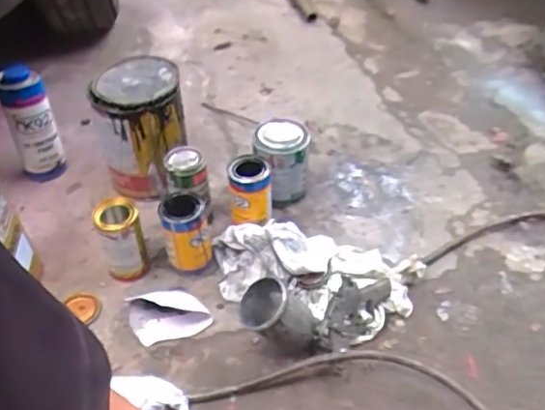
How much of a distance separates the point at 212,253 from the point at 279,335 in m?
0.24

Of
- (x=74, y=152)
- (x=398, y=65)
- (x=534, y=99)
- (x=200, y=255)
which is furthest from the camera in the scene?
(x=398, y=65)

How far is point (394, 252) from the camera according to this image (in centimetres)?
97.7

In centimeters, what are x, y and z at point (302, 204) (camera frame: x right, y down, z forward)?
(5.7, 0.0, 107.3)

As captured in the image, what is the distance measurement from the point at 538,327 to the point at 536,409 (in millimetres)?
136

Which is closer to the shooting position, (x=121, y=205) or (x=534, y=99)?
(x=121, y=205)

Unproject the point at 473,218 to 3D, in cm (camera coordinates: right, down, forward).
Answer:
(36.2, 2.4, 103.0)

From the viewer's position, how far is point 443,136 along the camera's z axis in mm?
1243

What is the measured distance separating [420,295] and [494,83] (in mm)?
678

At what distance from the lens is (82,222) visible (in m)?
1.06

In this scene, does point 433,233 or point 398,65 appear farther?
point 398,65

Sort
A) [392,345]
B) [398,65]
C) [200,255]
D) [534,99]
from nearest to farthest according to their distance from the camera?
[392,345] → [200,255] → [534,99] → [398,65]

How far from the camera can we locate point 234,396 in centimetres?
79.6

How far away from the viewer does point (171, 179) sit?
95.9 cm

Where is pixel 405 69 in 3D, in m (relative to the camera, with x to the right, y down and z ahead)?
(0.333, -0.339, 1.459)

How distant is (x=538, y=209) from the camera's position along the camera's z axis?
102.5cm

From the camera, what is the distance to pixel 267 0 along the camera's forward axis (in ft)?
6.02

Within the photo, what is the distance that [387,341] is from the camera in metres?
0.85

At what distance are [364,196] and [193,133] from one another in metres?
0.41

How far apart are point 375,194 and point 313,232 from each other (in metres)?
0.16

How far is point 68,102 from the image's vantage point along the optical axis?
1.29 m

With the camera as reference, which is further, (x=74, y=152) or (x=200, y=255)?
(x=74, y=152)

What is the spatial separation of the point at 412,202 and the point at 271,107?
417 mm
